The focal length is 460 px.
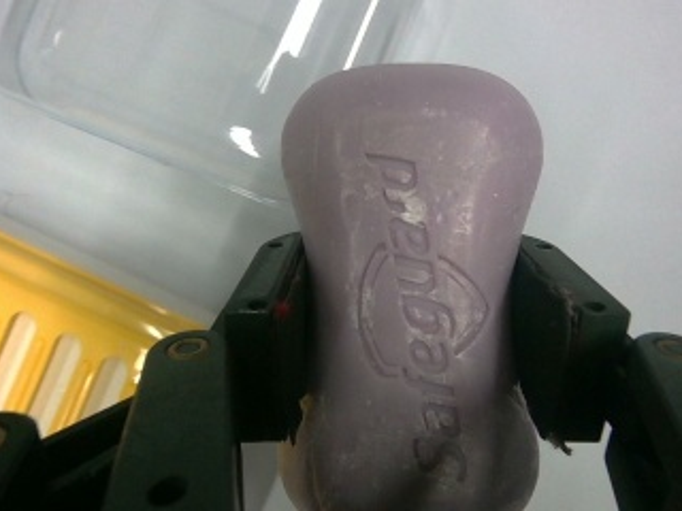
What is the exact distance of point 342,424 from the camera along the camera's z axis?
0.07 meters

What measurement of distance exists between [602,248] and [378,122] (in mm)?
113

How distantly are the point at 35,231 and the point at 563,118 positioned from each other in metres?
0.19

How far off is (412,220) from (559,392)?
1.32 inches

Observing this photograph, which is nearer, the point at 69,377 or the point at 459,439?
the point at 459,439

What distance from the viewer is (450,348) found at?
0.07 metres

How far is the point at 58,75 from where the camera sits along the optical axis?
0.17m

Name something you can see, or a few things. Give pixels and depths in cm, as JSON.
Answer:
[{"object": "tray", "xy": [28, 328], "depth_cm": 15.8}, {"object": "lid", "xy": [175, 73], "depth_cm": 16.3}]

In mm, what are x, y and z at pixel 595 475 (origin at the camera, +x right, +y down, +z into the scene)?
(83, 72, 146)

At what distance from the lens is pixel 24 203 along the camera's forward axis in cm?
16.9

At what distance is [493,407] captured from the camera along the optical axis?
71 millimetres

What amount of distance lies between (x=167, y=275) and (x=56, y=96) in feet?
0.25

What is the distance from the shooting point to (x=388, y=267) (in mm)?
70

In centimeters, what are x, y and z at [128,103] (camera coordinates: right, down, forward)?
(-7.4, -5.3, 16.5)

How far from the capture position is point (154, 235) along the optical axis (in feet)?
0.54

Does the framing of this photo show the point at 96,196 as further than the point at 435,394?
Yes

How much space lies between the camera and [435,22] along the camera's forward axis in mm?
154
